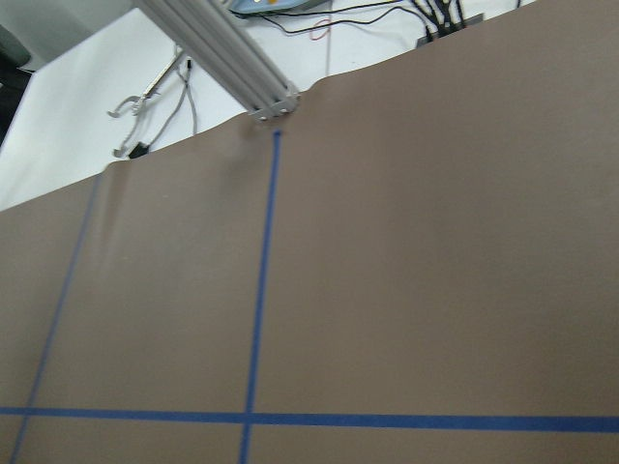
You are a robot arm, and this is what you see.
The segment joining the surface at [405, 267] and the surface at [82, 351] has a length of 43.7 cm.
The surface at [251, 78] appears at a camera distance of 54.3 cm.
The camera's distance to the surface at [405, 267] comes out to 41.1 cm.
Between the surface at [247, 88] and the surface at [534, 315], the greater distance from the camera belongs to the surface at [247, 88].
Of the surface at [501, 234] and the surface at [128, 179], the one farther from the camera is the surface at [128, 179].
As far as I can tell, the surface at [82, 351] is 58.0 cm from the camera.
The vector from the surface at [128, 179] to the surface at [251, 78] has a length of 26.9 cm.
